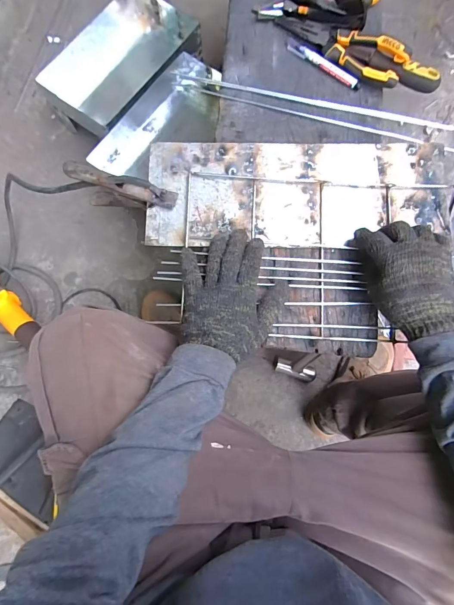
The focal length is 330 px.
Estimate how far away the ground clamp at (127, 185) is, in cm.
49.9
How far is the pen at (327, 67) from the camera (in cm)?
51.0
